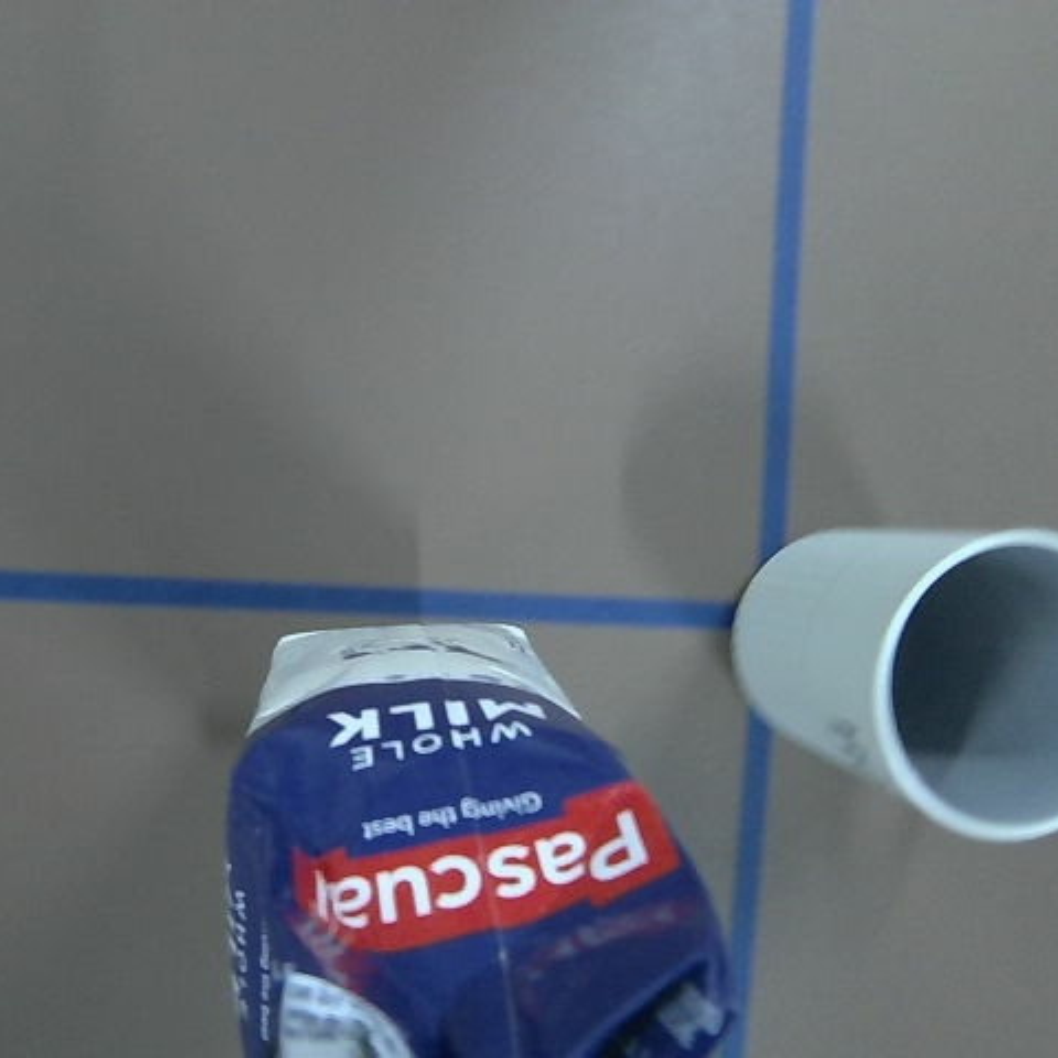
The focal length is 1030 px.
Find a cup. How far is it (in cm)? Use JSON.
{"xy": [871, 662], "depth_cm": 28.4}
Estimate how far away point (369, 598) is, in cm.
36.3
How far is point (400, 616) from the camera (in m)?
0.36
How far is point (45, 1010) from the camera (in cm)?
35.9
